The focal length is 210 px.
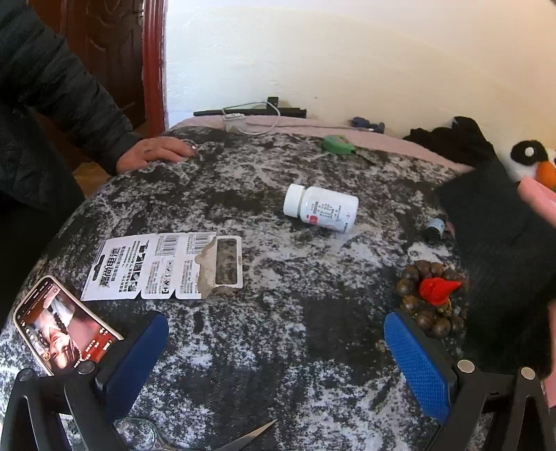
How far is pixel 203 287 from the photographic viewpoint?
192mm

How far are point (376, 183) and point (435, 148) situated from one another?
370 mm

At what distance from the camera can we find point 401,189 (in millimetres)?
377

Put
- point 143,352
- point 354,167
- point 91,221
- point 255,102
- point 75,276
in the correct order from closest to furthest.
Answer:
point 143,352, point 75,276, point 91,221, point 354,167, point 255,102

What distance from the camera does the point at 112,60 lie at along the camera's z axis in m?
0.975

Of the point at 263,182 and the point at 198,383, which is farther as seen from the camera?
the point at 263,182

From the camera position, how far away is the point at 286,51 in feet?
1.811

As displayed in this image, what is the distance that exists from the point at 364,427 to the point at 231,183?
321 millimetres

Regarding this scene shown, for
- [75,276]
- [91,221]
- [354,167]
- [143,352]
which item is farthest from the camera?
[354,167]

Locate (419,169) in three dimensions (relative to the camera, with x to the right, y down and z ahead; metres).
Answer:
(0.302, -0.137, 0.443)

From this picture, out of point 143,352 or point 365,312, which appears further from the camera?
point 365,312

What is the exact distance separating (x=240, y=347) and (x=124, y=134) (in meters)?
0.444

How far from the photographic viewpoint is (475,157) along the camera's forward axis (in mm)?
522

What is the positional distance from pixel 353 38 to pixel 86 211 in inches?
28.89

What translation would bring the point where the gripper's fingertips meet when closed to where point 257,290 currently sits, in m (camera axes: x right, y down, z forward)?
(-0.017, 0.015, 0.079)

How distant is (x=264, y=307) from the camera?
0.648 feet

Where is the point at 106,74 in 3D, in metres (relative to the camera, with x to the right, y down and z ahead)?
(-1.047, -0.977, 0.978)

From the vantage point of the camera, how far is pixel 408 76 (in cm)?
52.4

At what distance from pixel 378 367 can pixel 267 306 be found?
0.108 metres

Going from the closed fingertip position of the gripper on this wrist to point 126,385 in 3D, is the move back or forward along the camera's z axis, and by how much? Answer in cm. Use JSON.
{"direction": "back", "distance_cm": 7.0}

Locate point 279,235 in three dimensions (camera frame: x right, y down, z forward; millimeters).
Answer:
(2, 1, 262)

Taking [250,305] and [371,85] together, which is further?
[371,85]

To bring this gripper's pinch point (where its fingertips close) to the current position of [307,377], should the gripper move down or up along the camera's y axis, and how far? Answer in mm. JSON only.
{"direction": "down", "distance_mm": 72}

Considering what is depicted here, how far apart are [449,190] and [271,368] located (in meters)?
0.196

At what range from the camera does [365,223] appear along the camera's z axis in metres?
0.296

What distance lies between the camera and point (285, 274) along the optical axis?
22.5 cm

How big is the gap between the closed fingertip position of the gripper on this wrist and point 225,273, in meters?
0.087
